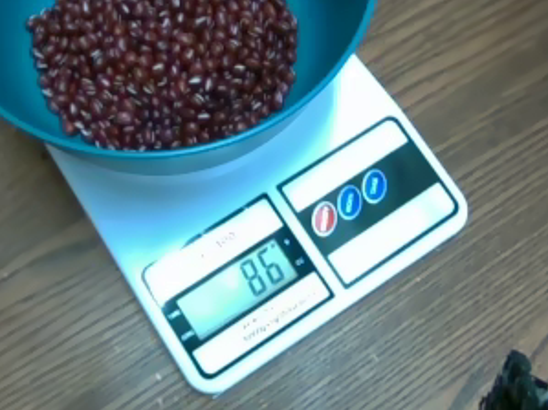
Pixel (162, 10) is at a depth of 10.4 inches.
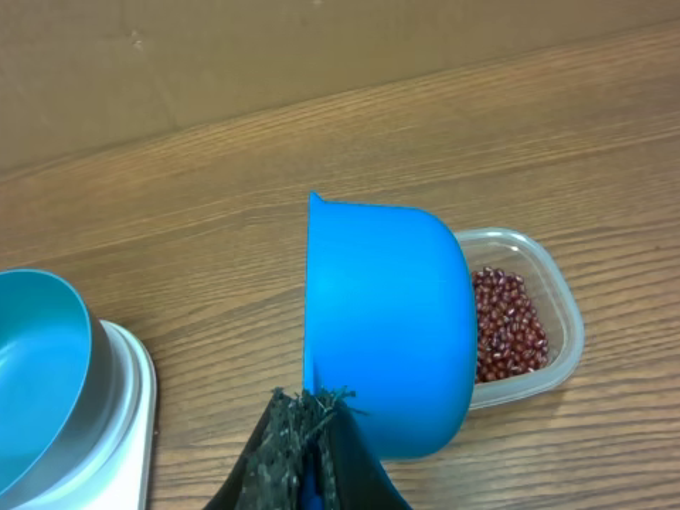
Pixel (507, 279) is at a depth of 13.3 inches.
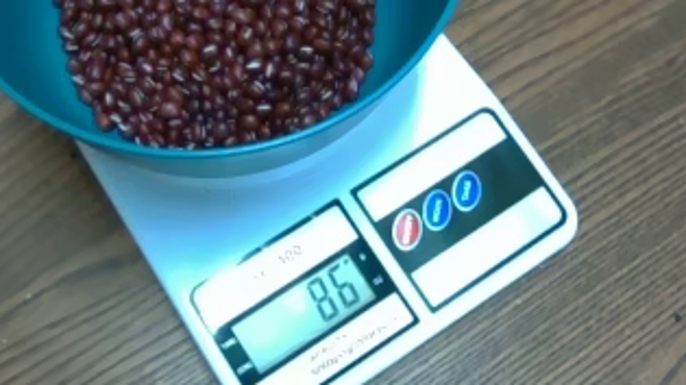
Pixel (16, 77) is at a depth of 8.6 inches.
